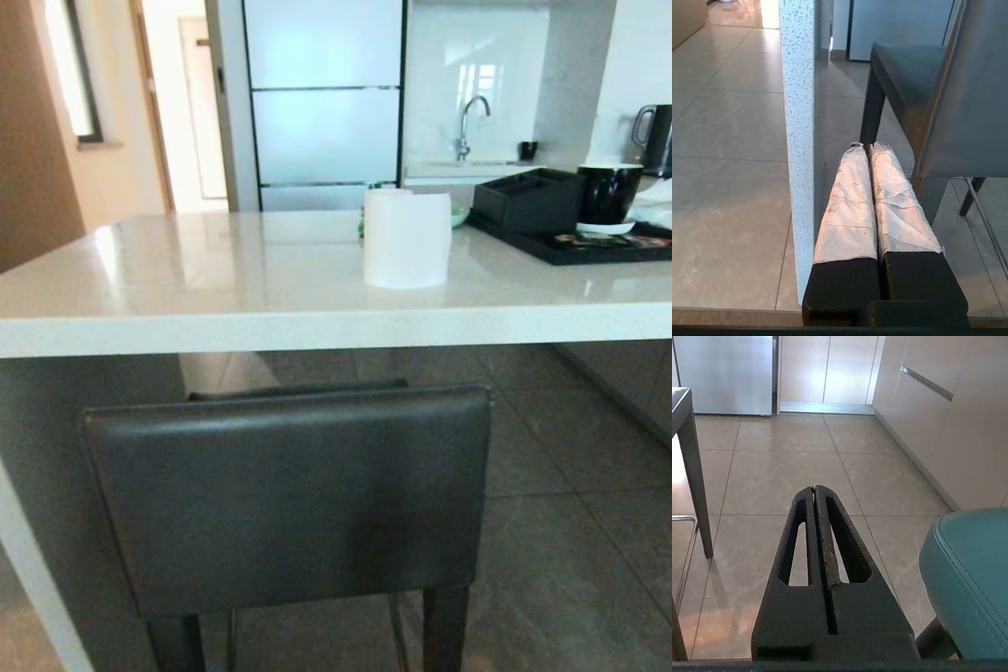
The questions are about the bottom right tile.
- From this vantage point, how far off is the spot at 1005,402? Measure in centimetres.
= 108.0
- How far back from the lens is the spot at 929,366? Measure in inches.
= 60.5
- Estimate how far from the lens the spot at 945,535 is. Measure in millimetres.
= 316
